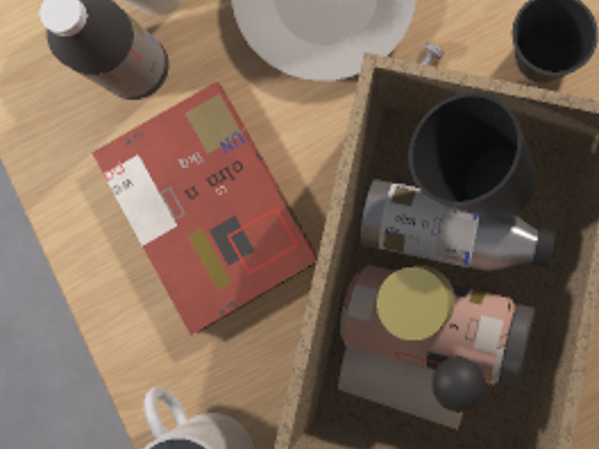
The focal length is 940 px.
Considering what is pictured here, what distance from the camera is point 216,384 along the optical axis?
85.2cm

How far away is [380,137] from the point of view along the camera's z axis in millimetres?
842

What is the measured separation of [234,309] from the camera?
0.85 metres

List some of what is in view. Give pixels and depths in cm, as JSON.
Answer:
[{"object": "cylinder", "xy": [416, 302], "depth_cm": 67.3}, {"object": "jar", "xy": [463, 334], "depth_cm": 70.7}, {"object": "cup", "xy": [473, 157], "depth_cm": 70.8}]

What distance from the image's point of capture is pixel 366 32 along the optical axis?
2.774ft

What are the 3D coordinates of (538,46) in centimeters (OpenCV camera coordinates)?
(21.8, -16.2, 82.7)

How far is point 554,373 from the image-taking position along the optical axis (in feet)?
2.36

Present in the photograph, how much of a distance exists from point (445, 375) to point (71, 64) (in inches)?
14.71

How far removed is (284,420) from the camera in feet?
2.21

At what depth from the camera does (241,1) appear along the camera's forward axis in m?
0.85

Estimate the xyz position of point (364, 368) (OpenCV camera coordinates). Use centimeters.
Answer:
(5.4, 11.6, 77.2)

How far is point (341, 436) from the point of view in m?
0.78
